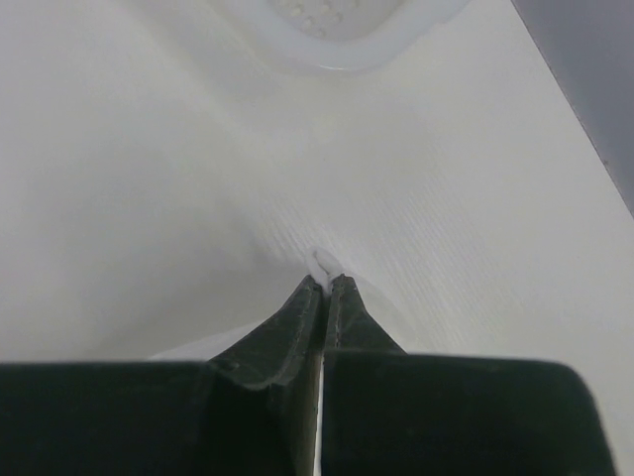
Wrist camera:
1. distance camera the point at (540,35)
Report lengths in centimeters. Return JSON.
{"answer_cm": 30.1}
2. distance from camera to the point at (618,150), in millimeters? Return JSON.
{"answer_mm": 310}
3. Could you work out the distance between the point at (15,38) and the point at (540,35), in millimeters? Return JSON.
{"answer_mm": 336}
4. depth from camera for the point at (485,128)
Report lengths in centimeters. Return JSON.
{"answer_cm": 28.4}
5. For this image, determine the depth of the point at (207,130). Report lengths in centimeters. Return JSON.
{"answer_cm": 25.1}
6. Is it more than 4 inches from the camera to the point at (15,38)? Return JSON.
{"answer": true}
